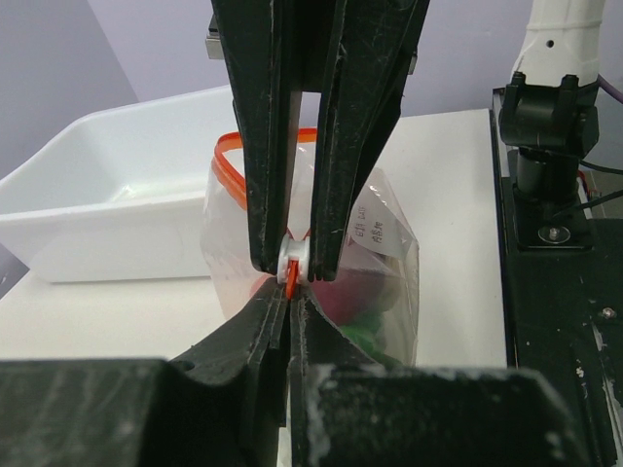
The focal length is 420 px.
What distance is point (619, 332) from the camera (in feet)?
1.172

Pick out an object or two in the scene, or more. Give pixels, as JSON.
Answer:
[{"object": "zipper", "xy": [227, 173]}]

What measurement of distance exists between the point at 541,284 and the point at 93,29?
3.028 feet

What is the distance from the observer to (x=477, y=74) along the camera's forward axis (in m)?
0.737

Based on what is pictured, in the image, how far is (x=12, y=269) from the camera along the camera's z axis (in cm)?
68.3

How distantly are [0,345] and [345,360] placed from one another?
2.076 feet

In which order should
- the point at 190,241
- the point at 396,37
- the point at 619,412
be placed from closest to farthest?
the point at 396,37, the point at 619,412, the point at 190,241

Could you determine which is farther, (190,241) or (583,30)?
(190,241)

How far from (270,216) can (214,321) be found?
390 millimetres

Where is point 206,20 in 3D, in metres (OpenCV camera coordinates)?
(-0.200, -0.406, 0.803)

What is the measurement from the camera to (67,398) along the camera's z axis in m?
0.032

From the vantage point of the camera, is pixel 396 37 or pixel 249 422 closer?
pixel 249 422

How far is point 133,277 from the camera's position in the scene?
0.562 metres

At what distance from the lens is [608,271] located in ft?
1.329

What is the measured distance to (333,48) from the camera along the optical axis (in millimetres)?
108

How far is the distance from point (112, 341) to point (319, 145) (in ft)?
1.560

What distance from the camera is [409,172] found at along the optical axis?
62.1 cm

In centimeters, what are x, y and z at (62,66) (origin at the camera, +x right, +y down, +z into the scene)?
(-47.0, -31.5, 78.5)
